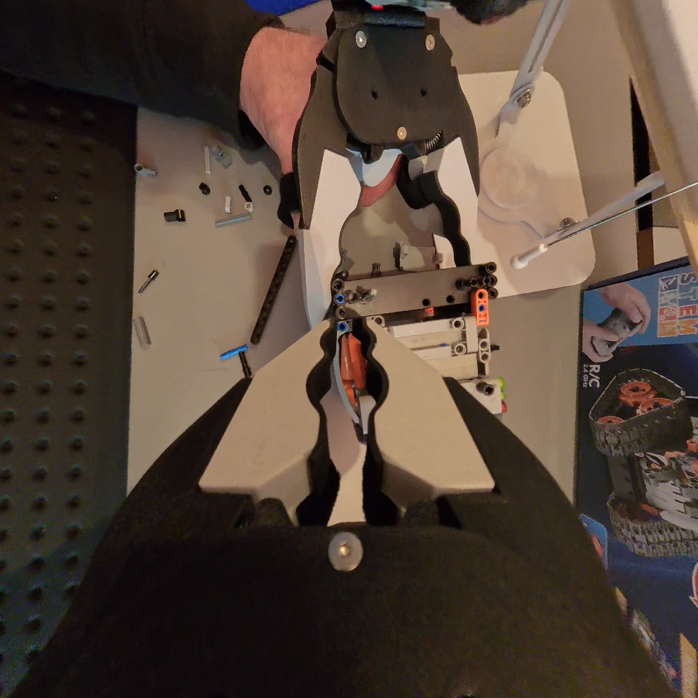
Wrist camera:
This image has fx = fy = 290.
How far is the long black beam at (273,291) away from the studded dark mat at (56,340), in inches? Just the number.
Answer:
6.7
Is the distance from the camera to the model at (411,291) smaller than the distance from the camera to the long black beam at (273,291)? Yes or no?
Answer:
yes
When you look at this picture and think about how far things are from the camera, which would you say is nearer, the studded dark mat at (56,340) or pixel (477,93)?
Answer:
studded dark mat at (56,340)
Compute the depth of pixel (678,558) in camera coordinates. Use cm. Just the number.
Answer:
20.7
